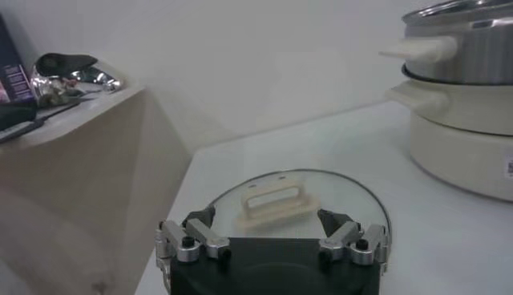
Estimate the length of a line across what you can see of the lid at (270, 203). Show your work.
Actual size ≈ 26.7 cm
Opposite edges: (211, 203), (381, 203)
Apparent size = 381 − 211 = 170 px
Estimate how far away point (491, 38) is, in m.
0.247
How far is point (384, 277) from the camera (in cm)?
27.0
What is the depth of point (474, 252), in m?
0.268
